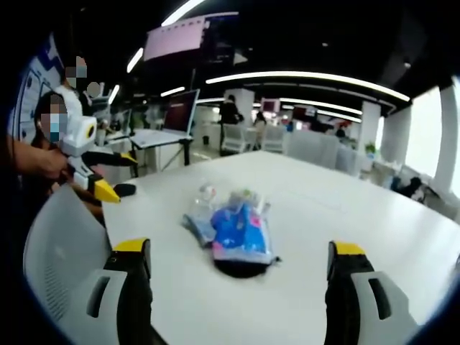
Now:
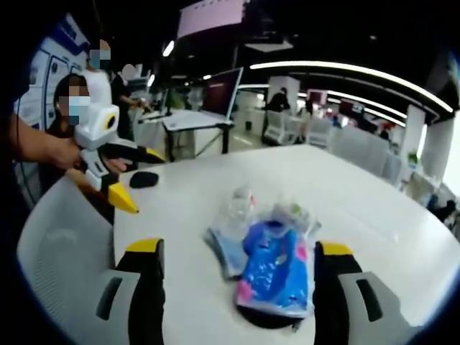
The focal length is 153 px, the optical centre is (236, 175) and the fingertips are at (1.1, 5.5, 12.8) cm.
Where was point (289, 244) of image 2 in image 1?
[243, 214]
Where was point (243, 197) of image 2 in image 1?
[206, 191]
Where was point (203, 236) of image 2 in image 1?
[179, 222]
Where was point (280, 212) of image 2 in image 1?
[236, 197]
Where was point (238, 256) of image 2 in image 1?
[209, 231]
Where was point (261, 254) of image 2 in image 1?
[225, 225]
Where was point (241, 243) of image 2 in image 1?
[209, 222]
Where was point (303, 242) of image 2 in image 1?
[256, 214]
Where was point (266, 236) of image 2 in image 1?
[227, 213]
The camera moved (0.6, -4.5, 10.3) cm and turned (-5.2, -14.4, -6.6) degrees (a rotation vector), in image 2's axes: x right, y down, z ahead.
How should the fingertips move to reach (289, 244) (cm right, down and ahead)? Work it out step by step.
Match in image 1: (243, 214)
Lens distortion: too large to triangulate
Depth by eye ≈ 20.4 cm
Right of the camera ≈ 7.9 cm
Down from the camera ≈ 10.4 cm
From the fingertips = (right, down, depth) - fingertips = (7.9, 10.4, 20.4) - (1.1, 5.5, 12.8) = (6.8, 4.9, 7.6) cm
Between the fingers? no
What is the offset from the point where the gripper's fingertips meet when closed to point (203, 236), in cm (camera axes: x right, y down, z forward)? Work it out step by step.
Match in image 1: (179, 222)
Lens distortion: small
Corrected for the turn = (179, 222) rotated by (5.2, 14.4, 6.6) degrees = (217, 201)
Disparity in y = 201 - 236 = -35 px
Pixels from centre = 201 - 175 = 26 px
Depth = (focal length · move down - pixels from centre · move ahead) / disparity = (153 · (-4.5) - 26 · 10.3) / (-35) = (-688.5 - 267.8) / (-35) = -956.3 / (-35) = 27.3 cm
Right of the camera ≈ -6.5 cm
Down from the camera ≈ 11.9 cm
From the fingertips = (right, down, depth) - fingertips = (-6.5, 11.9, 27.3) - (1.1, 5.5, 12.8) = (-7.6, 6.4, 14.5) cm
Between the fingers? no
